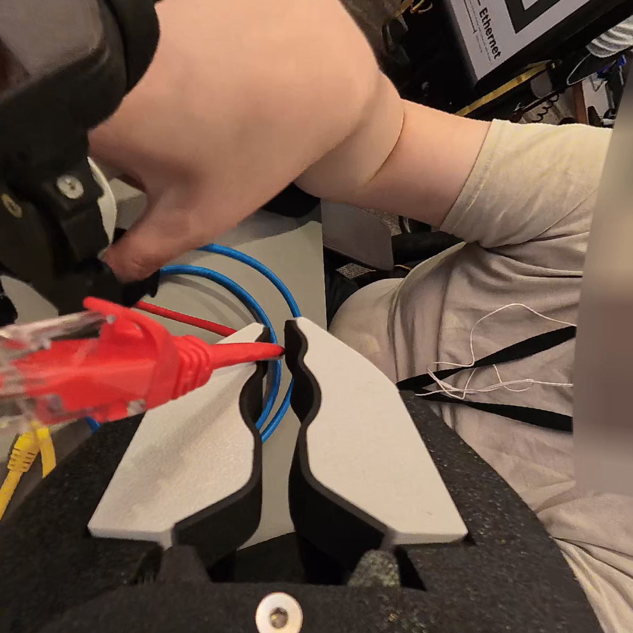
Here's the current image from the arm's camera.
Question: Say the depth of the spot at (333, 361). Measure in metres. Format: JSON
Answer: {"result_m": 0.105}

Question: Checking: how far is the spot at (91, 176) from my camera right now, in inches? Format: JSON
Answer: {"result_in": 3.6}

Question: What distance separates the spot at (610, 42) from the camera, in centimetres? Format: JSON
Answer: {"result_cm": 137.2}

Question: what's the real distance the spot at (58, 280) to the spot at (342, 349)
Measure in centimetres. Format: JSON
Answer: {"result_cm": 8.5}

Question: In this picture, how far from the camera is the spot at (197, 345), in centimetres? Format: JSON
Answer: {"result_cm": 7.1}

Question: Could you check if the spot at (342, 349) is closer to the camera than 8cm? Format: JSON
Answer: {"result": false}

